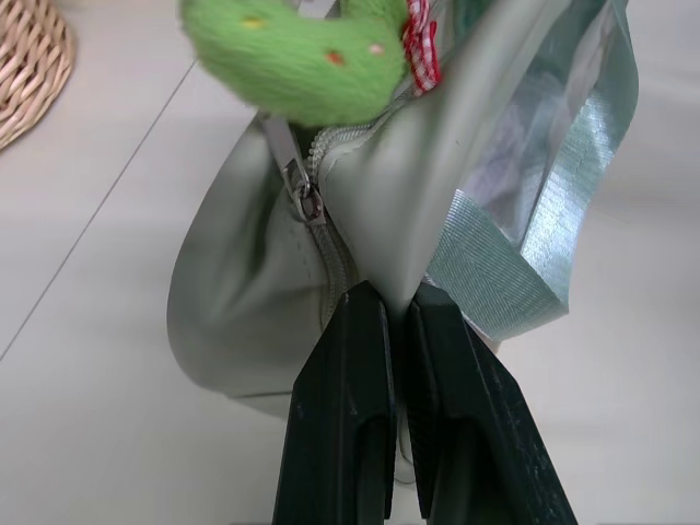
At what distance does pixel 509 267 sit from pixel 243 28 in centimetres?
8.3

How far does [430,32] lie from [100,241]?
0.848 feet

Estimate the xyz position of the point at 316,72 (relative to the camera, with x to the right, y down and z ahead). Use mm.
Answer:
(-6, -35, 78)

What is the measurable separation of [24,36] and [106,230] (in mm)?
159

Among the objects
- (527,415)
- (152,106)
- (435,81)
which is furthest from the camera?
(152,106)

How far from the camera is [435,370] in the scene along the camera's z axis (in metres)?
0.07

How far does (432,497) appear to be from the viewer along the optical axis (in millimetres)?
68

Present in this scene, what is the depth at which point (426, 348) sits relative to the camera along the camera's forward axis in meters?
0.07

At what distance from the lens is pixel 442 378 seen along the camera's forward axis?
0.210 ft

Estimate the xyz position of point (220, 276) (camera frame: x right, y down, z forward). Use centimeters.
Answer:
(-3.3, 0.3, 11.0)

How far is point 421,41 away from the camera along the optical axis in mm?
91

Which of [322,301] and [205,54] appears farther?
[322,301]

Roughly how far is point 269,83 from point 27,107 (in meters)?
0.34

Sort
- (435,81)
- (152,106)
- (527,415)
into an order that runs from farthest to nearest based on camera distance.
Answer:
(152,106) > (435,81) > (527,415)

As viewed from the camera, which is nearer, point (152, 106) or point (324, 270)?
point (324, 270)

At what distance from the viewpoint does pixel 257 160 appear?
0.320ft

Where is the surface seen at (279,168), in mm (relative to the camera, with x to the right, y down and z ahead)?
(-15, -21, 96)

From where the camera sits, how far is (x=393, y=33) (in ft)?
0.30

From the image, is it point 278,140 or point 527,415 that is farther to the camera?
point 278,140

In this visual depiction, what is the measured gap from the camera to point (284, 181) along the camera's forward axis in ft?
0.32

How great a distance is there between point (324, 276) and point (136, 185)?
0.787ft

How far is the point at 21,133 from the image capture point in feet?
1.05
